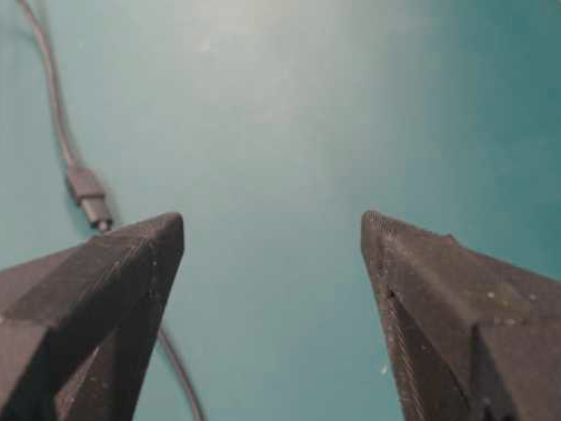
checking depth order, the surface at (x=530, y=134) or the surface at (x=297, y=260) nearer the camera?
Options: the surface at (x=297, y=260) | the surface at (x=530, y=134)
the surface at (x=297, y=260)
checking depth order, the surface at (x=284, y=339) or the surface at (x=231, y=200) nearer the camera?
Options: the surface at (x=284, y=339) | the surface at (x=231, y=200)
the surface at (x=284, y=339)
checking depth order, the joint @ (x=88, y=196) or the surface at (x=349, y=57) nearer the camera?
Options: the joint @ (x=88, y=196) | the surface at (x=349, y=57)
the joint @ (x=88, y=196)
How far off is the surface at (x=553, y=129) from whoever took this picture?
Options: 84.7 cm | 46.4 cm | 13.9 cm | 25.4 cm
46.4 cm
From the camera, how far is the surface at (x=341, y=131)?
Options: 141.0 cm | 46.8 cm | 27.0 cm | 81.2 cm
46.8 cm
